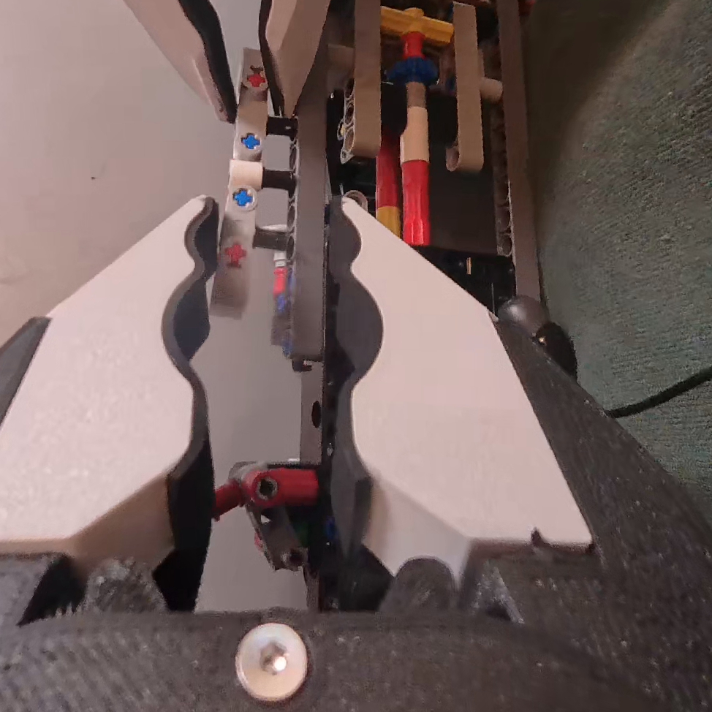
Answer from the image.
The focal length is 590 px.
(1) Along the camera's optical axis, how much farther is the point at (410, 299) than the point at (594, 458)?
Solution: about 21 mm
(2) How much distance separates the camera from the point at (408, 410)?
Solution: about 83 mm
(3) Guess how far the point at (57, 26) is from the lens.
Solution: about 184 mm
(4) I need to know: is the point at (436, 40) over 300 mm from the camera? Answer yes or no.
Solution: no
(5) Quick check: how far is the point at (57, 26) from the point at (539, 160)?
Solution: about 172 mm
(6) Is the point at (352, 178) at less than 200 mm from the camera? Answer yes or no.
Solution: yes
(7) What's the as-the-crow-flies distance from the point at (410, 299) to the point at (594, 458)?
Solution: about 36 mm
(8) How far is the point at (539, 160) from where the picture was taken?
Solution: about 170 mm
